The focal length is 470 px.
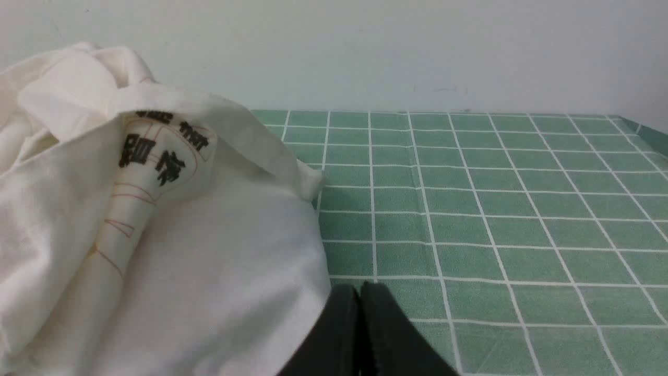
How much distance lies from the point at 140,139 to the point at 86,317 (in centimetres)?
8.8

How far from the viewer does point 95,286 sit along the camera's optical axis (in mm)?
214

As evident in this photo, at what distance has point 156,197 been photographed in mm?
243

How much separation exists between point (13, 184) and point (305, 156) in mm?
336

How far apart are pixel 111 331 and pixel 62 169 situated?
0.266ft

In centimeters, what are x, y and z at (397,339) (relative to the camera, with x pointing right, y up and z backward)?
(1.0, -2.6, -8.7)

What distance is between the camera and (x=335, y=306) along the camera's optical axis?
0.332 feet

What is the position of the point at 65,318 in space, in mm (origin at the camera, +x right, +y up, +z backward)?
(-121, -53, -206)

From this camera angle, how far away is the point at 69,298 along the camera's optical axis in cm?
20.7

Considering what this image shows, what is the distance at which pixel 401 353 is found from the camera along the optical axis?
0.082 m

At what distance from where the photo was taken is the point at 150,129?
24.1 centimetres

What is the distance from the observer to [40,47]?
53.5 centimetres

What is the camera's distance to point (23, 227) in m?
0.189
